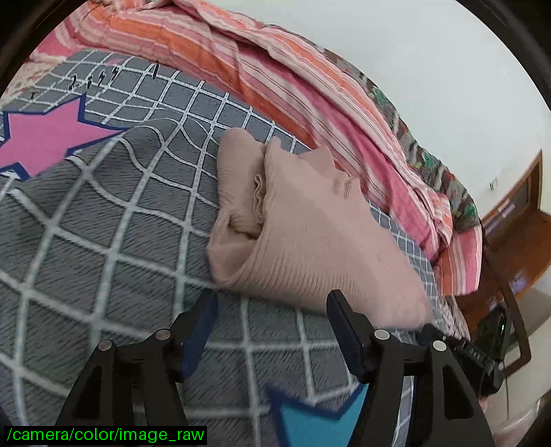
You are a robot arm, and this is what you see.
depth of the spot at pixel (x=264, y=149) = 22.4 centimetres
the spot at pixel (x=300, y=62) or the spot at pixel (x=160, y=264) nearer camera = The spot at pixel (x=160, y=264)
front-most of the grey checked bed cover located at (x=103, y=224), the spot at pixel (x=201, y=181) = The grey checked bed cover located at (x=103, y=224)
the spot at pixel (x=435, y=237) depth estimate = 54.6 centimetres
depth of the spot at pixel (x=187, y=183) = 16.3 centimetres
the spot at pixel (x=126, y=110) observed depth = 16.0 centimetres
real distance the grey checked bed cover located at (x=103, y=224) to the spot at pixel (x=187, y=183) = 8.4 centimetres
